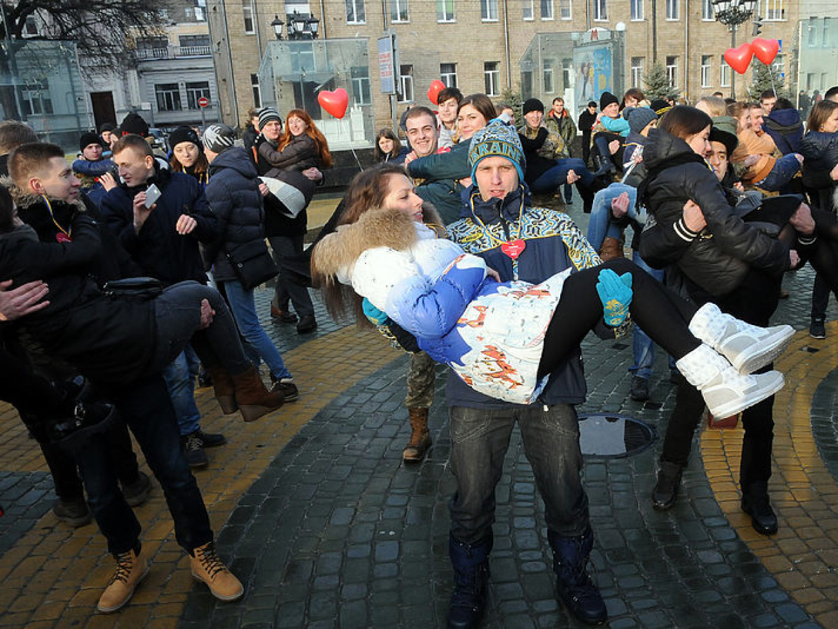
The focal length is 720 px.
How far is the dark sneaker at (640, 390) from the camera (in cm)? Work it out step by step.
Edges: (639, 376), (639, 402)
True size parallel to the image plane ≈ 19.4 cm
Size in the image = 402 - 376 = 26 px
Distance from the camera = focal length * true size / size in the image = 720 * 19.4 / 26 = 537.2 cm
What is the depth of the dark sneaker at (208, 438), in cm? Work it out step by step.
Edges: (195, 435), (226, 441)
True size parallel to the image plane ≈ 22.5 cm
Size in the image = sqrt((226 - 195)^2 + (441 - 435)^2) = 32 px
Distance from the camera = focal length * true size / size in the image = 720 * 22.5 / 32 = 506.2 cm
